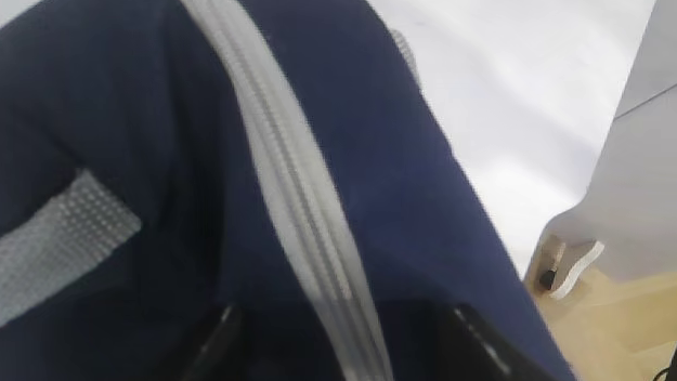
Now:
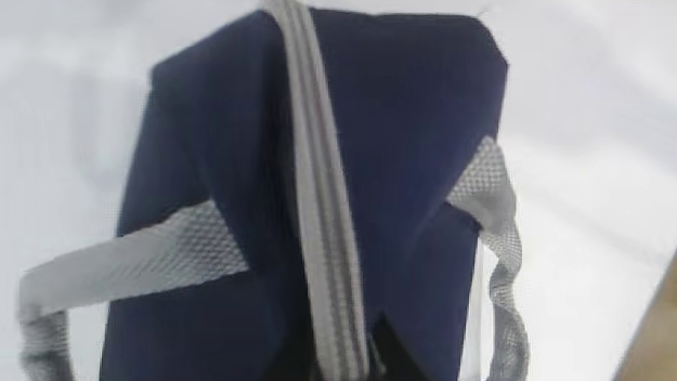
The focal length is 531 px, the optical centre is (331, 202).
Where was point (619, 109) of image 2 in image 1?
[496, 111]
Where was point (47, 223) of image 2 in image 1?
out of view
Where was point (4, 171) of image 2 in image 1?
out of view
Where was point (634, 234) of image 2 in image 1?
[514, 225]
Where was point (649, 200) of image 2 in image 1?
[525, 194]
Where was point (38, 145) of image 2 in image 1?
out of view
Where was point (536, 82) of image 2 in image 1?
[425, 83]
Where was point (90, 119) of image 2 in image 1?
out of view
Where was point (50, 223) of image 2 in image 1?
out of view
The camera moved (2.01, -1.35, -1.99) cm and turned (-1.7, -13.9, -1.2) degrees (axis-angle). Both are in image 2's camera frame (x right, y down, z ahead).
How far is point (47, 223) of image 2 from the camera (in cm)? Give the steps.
Same point in image 1: out of view, so can't triangulate
Depth ≈ 35.5 cm
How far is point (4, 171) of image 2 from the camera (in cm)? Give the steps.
Same point in image 1: out of view, so can't triangulate
Depth ≈ 36.0 cm
